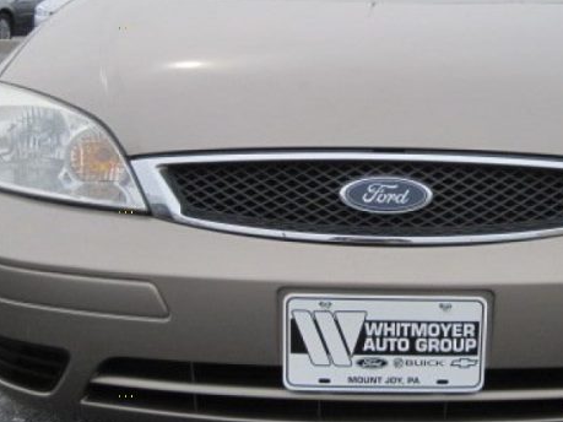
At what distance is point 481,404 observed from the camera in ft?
5.23

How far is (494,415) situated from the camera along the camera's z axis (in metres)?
1.60

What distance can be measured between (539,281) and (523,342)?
0.36ft

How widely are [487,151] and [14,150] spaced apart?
2.98 feet

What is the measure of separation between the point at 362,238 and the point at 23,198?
642mm

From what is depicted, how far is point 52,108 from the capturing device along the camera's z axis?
1817mm

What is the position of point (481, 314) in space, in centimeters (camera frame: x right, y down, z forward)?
(34, 17, 153)

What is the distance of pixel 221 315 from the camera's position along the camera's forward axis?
1560mm

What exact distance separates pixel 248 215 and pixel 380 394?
15.2 inches

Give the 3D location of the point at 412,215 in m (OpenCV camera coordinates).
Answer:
(0.23, 0.01, 1.60)

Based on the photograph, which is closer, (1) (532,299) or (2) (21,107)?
(1) (532,299)

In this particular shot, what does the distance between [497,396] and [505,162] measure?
410 mm

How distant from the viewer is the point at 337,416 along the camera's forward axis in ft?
5.30

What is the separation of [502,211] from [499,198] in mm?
24

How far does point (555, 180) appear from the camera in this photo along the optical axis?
1.61 metres

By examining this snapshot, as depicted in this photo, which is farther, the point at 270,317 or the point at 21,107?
the point at 21,107

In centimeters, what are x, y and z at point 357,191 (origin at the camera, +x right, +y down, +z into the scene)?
(13, -3, 161)

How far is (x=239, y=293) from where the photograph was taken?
1.54 metres

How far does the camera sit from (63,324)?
1.64m

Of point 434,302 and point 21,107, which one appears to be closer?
point 434,302

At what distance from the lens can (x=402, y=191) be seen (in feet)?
5.26
